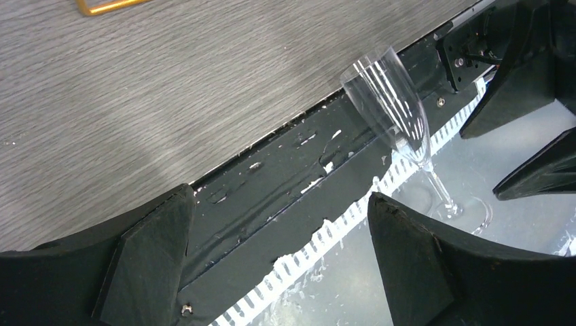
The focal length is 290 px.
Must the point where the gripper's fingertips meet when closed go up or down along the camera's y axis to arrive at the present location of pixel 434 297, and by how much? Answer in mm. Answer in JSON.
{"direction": "down", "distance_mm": 21}

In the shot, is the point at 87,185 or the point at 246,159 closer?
the point at 87,185

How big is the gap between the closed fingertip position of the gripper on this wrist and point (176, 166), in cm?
11.3

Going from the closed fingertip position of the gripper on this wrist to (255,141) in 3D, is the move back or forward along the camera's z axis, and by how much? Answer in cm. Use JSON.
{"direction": "forward", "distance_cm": 10.5}

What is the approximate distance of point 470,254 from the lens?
7.1cm

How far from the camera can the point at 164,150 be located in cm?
22.1

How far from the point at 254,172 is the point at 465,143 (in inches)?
11.90

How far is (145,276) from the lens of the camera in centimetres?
9.9

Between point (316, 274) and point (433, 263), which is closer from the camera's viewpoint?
point (433, 263)

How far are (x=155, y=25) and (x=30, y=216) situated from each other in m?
0.15

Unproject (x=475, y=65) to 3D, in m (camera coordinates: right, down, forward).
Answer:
(0.244, -0.128, 0.378)

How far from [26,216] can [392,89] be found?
0.33 metres

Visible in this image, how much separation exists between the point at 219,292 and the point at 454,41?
1.252 ft

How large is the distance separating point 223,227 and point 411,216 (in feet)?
0.57

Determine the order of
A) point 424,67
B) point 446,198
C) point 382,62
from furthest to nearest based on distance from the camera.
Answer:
point 446,198, point 424,67, point 382,62

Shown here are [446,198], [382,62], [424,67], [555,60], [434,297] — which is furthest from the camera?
[446,198]

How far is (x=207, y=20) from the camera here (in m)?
0.23

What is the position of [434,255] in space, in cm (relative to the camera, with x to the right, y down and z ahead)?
(4.3, 2.7, 8.6)

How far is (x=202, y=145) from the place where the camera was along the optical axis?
0.766 ft

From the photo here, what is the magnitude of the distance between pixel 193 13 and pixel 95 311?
0.704 ft

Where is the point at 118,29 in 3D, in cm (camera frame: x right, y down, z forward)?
(-11.7, -9.3, 20.1)

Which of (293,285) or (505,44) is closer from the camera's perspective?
(293,285)

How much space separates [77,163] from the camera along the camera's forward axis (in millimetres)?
196

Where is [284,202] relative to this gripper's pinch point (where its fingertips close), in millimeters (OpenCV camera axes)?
(0, 18, 122)

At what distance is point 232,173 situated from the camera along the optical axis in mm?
246

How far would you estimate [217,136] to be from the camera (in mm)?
239

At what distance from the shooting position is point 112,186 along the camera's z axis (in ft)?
0.68
